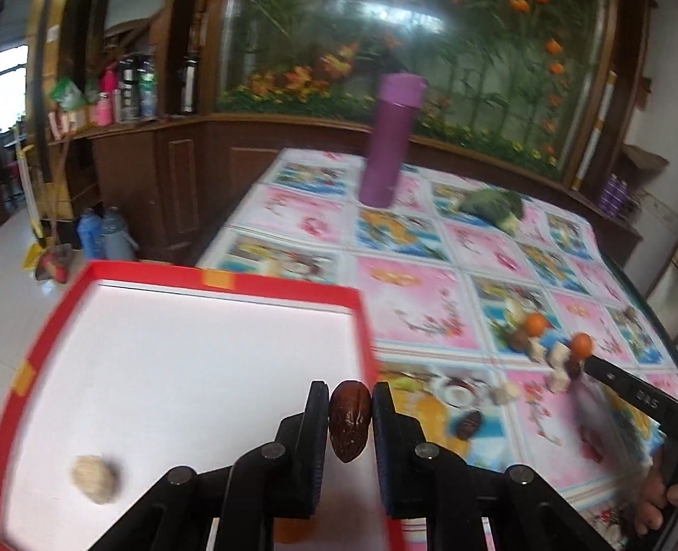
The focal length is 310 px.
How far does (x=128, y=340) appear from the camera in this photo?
205 millimetres

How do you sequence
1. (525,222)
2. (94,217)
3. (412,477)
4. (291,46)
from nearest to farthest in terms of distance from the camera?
(412,477) → (525,222) → (291,46) → (94,217)

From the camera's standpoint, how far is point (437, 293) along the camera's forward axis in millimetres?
338

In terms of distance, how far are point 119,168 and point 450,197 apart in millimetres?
1471

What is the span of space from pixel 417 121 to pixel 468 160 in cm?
28.6

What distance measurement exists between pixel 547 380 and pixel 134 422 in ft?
1.184

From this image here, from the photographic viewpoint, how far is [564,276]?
1.457 feet

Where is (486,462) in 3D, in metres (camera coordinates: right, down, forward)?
(0.109, 0.136, 0.182)

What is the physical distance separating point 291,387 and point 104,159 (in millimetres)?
1620

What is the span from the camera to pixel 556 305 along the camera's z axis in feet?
1.187

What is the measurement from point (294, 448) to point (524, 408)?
0.241m

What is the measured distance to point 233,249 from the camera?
1.100 feet

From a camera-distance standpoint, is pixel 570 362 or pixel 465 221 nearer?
pixel 570 362

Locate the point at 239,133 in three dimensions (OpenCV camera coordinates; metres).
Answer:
(-0.445, -0.645, 1.255)

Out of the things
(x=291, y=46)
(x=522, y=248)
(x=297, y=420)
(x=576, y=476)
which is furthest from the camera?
(x=291, y=46)

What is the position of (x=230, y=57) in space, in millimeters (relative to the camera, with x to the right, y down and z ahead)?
(-496, -1013, 1116)

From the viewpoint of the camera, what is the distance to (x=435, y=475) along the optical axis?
61mm

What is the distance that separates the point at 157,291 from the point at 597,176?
1.958m

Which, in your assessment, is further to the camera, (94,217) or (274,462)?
(94,217)

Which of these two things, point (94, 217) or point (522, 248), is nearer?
point (522, 248)

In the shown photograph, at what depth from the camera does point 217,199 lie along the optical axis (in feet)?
4.806

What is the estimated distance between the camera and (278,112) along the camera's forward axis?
1238mm

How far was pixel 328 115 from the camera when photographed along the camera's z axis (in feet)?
4.131
